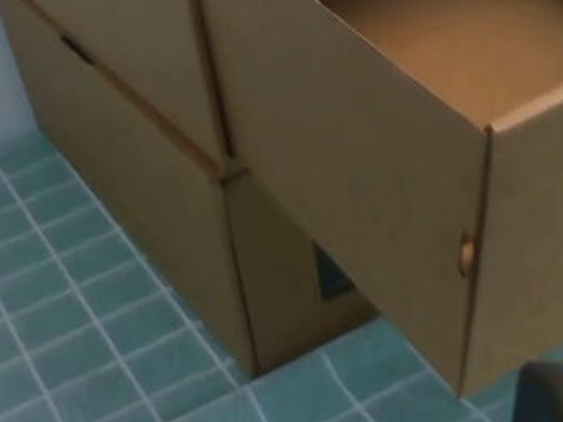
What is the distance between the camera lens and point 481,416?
516 millimetres

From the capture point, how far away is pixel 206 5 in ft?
1.380

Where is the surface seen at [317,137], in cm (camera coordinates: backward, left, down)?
(-39.0, -1.4, -2.9)

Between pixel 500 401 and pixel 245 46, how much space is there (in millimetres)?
240

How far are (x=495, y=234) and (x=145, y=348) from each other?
31.7 cm

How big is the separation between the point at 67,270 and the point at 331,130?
340mm

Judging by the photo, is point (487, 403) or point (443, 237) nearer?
point (443, 237)

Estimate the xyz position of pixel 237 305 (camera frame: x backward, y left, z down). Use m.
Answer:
(-0.529, 0.024, 0.051)

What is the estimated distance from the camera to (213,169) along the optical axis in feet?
1.589

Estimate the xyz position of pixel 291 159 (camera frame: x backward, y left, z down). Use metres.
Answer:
(-0.422, -0.004, -0.022)

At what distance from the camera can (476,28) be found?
1.701 ft

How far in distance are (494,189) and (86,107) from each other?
1.248 ft

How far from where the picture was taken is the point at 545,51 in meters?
0.502

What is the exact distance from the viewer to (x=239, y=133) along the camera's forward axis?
17.94 inches

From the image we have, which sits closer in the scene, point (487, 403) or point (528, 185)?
point (528, 185)

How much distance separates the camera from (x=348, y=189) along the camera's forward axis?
38.8 centimetres

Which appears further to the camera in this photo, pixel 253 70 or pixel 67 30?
pixel 67 30

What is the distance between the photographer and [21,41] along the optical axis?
0.716m

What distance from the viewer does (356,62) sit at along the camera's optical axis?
33.8 cm

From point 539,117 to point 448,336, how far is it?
102 millimetres

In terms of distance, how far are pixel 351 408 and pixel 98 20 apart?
0.253m
